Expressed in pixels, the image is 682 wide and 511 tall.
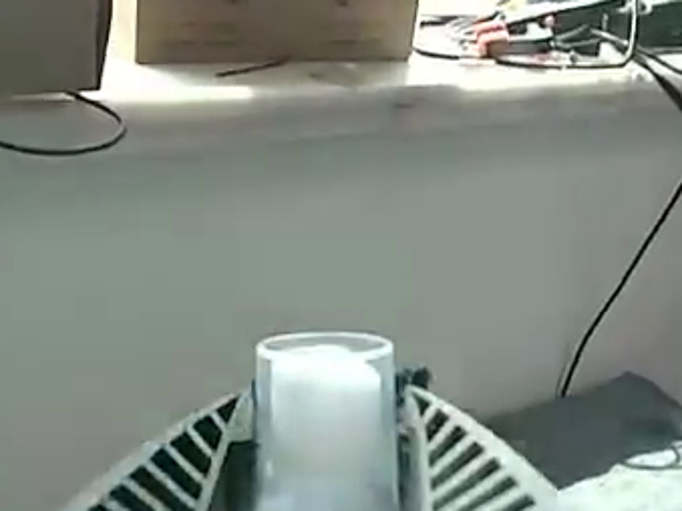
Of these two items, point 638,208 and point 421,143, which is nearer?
point 421,143

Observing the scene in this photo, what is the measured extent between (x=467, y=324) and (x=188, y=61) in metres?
0.28

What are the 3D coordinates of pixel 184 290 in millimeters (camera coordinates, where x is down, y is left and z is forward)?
(20, 88, 503)

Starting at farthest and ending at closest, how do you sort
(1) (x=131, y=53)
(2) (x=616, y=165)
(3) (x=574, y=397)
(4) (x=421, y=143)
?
(3) (x=574, y=397)
(2) (x=616, y=165)
(4) (x=421, y=143)
(1) (x=131, y=53)

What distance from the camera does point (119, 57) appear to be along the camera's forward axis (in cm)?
47.5

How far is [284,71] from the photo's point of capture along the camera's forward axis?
0.48 m

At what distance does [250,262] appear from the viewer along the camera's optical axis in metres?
0.52

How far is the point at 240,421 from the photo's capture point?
0.13m

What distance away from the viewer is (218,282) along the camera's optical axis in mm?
514

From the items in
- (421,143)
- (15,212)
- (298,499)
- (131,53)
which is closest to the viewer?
(298,499)

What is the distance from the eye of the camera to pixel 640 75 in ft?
1.83

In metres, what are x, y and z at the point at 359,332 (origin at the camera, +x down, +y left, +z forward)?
(0.050, -0.012, 0.590)

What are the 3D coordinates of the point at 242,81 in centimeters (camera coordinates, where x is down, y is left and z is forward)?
(-8.7, 4.9, 45.4)

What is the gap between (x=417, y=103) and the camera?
19.11 inches

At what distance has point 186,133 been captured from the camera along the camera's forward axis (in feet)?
1.39

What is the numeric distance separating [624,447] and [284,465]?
0.60 m

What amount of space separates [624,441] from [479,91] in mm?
322

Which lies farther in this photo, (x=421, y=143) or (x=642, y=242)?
(x=642, y=242)

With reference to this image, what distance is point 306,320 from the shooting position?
1.843 feet

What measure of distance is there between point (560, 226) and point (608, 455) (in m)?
0.17

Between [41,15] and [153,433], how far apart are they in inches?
10.44

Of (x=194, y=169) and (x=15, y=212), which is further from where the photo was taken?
(x=194, y=169)

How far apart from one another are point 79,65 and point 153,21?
0.11 meters
